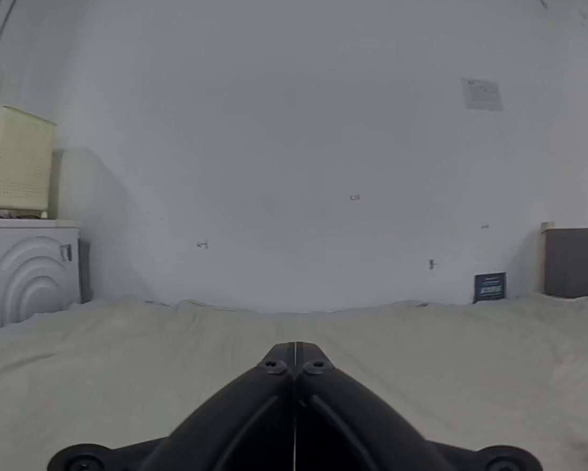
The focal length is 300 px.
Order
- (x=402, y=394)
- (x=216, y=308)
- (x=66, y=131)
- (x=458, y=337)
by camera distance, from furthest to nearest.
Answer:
(x=66, y=131), (x=216, y=308), (x=458, y=337), (x=402, y=394)

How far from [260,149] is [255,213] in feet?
0.883

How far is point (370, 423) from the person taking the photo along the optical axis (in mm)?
64

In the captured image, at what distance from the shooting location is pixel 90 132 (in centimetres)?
128.5

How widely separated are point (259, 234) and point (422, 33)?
4.127ft

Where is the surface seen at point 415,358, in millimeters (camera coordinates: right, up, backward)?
(294, -304, -667)

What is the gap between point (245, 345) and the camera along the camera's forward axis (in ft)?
2.561

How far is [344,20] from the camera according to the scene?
1208 mm

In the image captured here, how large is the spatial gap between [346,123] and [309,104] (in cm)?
17.9

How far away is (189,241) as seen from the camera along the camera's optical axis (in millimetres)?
1258

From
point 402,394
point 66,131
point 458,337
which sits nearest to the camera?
point 402,394

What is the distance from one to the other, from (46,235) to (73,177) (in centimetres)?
48.7

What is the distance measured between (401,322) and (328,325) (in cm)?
24.8

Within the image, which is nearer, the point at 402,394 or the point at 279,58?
the point at 402,394

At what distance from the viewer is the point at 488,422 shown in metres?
0.379

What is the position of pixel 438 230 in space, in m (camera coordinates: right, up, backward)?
(0.618, 0.015, -1.206)

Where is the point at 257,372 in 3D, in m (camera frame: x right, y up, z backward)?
(-0.012, -0.045, -0.093)

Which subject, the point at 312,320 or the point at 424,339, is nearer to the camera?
the point at 424,339

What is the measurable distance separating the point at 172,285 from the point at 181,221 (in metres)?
0.285

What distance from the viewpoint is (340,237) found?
1.225m

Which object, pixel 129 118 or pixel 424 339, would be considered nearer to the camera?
pixel 424 339

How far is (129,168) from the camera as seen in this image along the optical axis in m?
1.273

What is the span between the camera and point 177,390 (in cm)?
51.1
